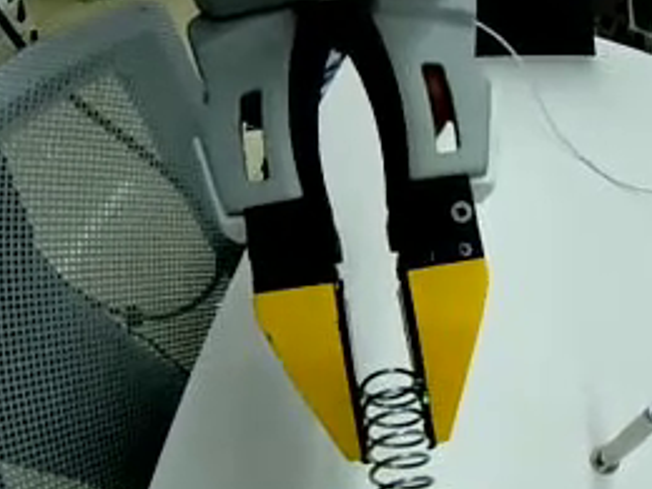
depth check: the spot at 455,48 beyond the spot at 608,241? No.
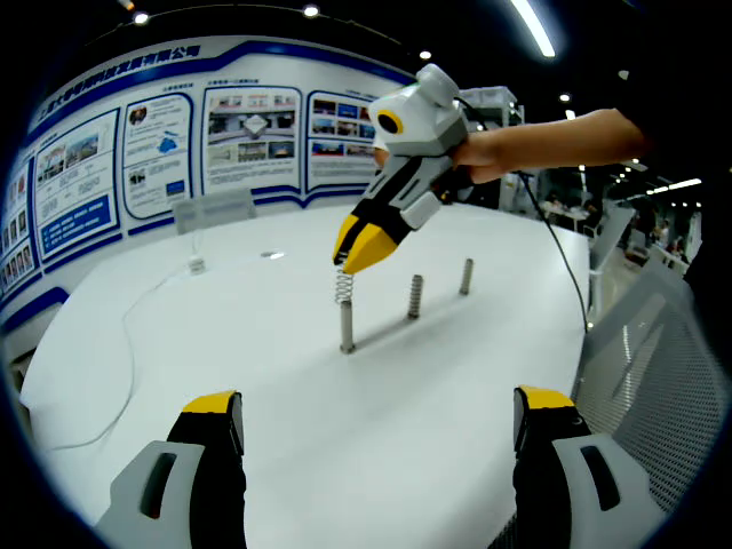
depth check: the spot at 310,318 beyond the spot at 299,173? No.
